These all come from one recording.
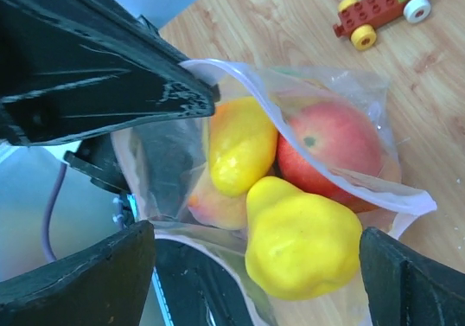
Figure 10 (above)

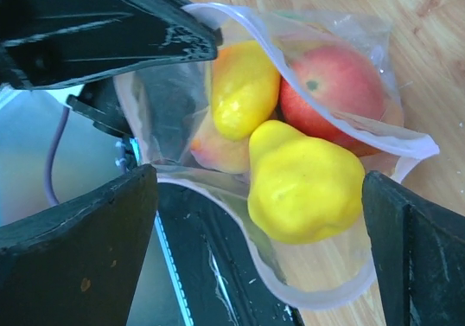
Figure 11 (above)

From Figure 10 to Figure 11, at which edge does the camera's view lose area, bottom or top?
top
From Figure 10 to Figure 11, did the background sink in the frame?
no
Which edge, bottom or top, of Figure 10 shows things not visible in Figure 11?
top
